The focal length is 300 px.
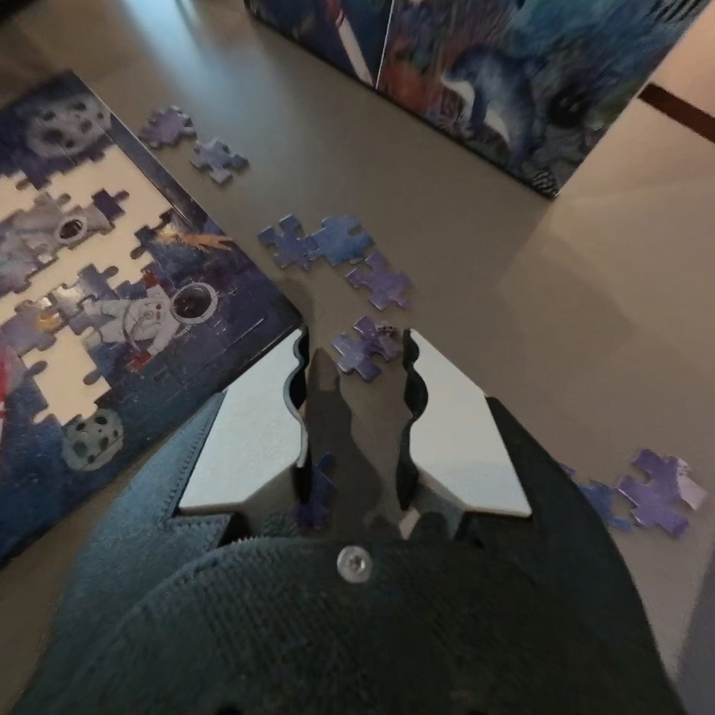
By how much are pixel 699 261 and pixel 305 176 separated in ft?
0.812

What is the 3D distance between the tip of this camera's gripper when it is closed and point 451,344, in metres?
0.055

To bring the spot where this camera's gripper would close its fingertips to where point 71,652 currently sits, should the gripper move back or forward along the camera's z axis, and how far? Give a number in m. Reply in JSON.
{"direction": "back", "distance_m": 0.109}

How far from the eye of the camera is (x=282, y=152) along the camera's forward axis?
0.213 meters

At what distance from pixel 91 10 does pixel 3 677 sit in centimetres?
47.6

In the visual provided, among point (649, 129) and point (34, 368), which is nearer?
point (34, 368)

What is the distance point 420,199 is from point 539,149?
0.238 feet

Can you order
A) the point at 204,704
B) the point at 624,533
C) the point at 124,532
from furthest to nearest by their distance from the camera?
the point at 624,533, the point at 124,532, the point at 204,704

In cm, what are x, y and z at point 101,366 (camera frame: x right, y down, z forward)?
(-14.7, 0.5, 17.3)

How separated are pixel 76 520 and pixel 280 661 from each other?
17.6cm

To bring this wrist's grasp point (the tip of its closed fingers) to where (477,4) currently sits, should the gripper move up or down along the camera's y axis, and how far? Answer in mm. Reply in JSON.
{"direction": "up", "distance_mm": 175}

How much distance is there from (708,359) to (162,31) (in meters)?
0.458

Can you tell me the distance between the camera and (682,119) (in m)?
0.205

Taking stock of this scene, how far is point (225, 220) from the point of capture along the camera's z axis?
0.650ft

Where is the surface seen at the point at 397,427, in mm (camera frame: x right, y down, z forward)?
(21, 37, 157)

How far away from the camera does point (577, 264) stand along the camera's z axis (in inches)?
7.03

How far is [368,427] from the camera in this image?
0.158 m

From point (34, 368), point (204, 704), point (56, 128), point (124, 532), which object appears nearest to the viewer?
point (204, 704)

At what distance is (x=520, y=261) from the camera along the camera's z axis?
7.13 inches

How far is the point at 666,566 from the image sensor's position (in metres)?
0.135

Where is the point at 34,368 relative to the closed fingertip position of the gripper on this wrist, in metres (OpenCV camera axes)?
(-0.187, 0.021, 0.021)

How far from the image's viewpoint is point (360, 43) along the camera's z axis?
21.0 centimetres

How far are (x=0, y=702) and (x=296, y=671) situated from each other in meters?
0.206

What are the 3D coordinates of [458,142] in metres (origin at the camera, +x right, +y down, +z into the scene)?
(0.070, -0.148, 0.206)

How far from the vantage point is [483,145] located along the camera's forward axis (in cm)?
19.7

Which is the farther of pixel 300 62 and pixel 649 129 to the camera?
pixel 300 62

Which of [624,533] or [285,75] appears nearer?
[624,533]
